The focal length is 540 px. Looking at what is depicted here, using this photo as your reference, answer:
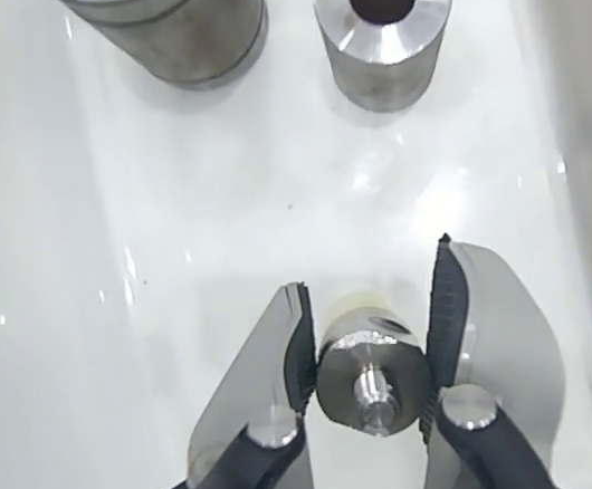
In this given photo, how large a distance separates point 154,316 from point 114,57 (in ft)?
0.315

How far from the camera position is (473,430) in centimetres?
8.1

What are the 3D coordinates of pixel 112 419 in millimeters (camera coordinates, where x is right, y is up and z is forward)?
(-70, -66, 209)

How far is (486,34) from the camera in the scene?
189 mm

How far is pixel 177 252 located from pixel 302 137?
6.2 centimetres

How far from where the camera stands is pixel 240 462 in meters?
0.082

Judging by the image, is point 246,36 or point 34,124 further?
point 34,124

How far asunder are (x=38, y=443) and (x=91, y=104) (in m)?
0.129

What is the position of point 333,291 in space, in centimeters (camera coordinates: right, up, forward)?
(1.3, -1.7, 19.7)

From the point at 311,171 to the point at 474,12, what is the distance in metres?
0.083

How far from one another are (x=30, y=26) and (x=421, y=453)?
0.213 metres

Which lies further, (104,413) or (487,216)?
(104,413)

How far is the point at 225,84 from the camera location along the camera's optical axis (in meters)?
0.204

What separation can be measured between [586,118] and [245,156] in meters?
0.122

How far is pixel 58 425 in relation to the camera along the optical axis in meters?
0.212

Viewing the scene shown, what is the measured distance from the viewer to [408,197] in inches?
7.60

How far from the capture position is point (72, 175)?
0.696ft

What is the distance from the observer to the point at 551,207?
0.183 metres

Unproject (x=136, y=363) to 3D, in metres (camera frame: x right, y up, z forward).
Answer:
(-0.060, -0.044, 0.208)

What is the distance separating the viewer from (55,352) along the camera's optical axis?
212 millimetres
